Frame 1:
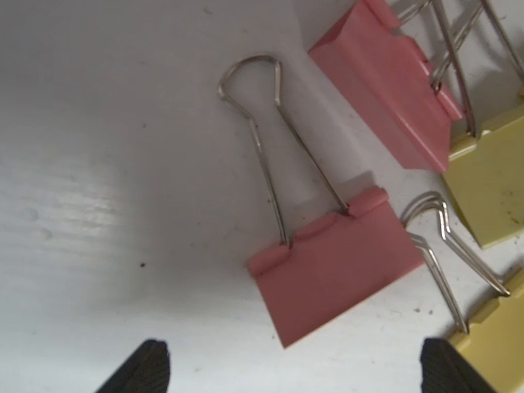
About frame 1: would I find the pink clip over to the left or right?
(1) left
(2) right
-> 2
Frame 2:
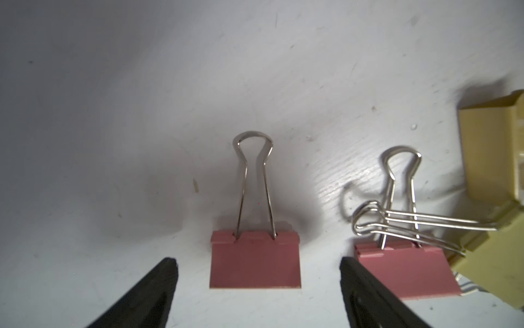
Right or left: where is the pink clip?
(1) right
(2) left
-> 1
